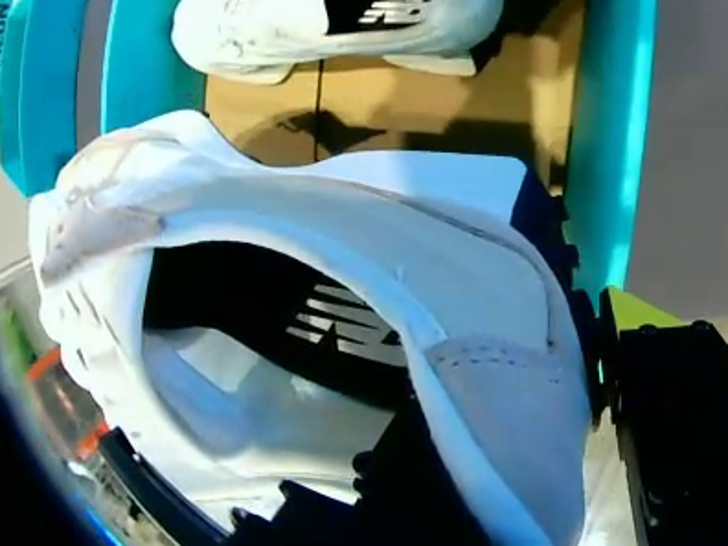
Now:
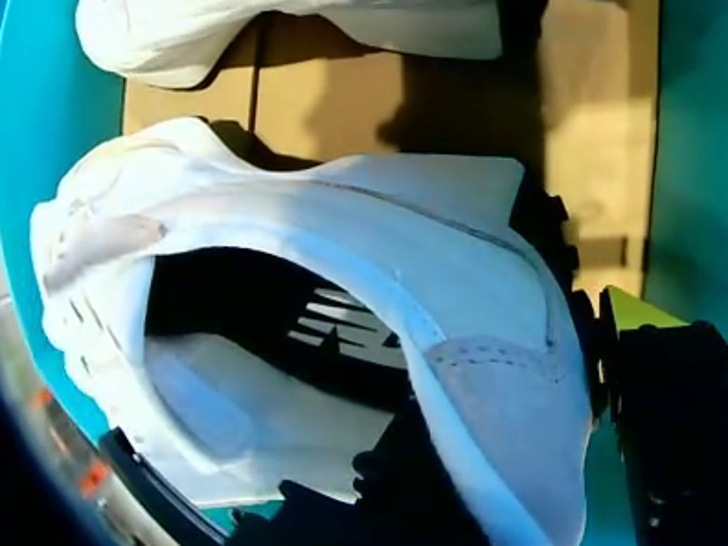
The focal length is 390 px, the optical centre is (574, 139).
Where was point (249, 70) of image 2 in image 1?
[314, 74]
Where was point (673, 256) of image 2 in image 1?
[572, 199]
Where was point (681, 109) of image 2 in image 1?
[580, 109]
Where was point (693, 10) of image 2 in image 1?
[590, 48]
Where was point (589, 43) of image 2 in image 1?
[531, 64]
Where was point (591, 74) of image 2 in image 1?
[531, 84]
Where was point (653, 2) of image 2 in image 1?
[577, 35]
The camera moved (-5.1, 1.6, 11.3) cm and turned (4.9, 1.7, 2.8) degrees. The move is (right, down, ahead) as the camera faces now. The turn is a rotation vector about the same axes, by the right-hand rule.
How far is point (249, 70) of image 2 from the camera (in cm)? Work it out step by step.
Same point in image 1: (314, 74)
Lens distortion: too large to triangulate
Estimated depth ≈ 14.9 cm
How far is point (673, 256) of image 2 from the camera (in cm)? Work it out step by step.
Same point in image 1: (572, 199)
Lens distortion: small
Corrected for the turn = (572, 199) rotated by (-4.9, -1.7, -2.8) degrees = (564, 234)
Parallax in x = 564 - 673 = -109 px
Pixels from centre = 564 - 574 = -10 px
Depth = (focal length × move right - pixels from centre × move ahead) / parallax = (390 × (-5.1) - (-10) × 11.3) / (-109) = (-1989 - (-113)) / (-109) = -1876 / (-109) = 17.2 cm
